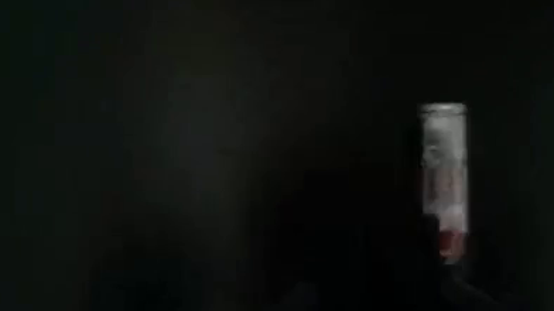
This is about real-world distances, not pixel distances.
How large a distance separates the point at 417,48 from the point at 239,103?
50 mm

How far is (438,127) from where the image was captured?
118 millimetres

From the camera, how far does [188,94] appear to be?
0.125 m

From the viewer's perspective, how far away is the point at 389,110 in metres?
0.123

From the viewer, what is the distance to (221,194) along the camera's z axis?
0.123 metres

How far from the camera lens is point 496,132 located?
12.1 centimetres

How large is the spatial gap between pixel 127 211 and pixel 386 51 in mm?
81

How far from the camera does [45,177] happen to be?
12.5 cm

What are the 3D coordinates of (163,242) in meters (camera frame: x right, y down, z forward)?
(-0.029, 0.023, 0.123)

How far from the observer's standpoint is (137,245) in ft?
0.405

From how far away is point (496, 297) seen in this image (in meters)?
0.119

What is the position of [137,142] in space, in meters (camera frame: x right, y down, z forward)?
(-0.037, -0.004, 0.125)

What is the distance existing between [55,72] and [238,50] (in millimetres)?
49

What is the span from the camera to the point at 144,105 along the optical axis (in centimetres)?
12.5

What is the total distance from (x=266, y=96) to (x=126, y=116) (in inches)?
1.47

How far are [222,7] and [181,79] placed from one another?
22 millimetres

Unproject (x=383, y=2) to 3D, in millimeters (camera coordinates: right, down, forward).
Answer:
(29, -42, 124)

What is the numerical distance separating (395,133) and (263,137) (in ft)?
0.115
